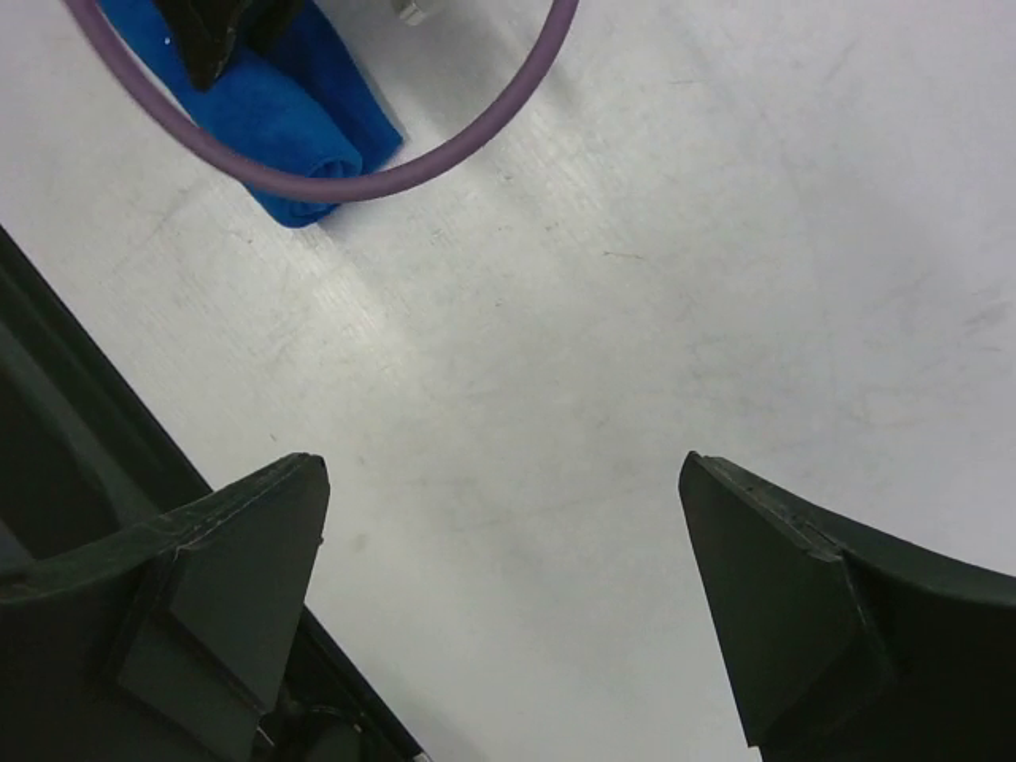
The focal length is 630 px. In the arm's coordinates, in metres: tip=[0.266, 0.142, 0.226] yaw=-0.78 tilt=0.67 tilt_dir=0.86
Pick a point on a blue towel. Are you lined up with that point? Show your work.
Blue towel: at (286, 111)
Spot straight below the gripper: (518, 335)
Offset right in the image ~ -0.122 m
Offset up in the image ~ 0.120 m
Image right, in the arm's axes = (cos(yaw), sin(yaw)) = (cos(-0.78), sin(-0.78)) = (0.711, -0.703)
Image up, in the arm's axes = (-sin(yaw), cos(yaw)) = (0.703, 0.711)
Move = offset right * image right + offset up * image up = -0.122 * (0.711, -0.703) + 0.120 * (0.703, 0.711) = (-0.002, 0.171) m
Target = tip + move = (0.266, 0.142) + (-0.002, 0.171) = (0.264, 0.313) m
Length of the move = sqrt((-0.002)**2 + 0.171**2) = 0.171 m
Lined up (within 0.02 m)? 0.171 >= 0.02, so no
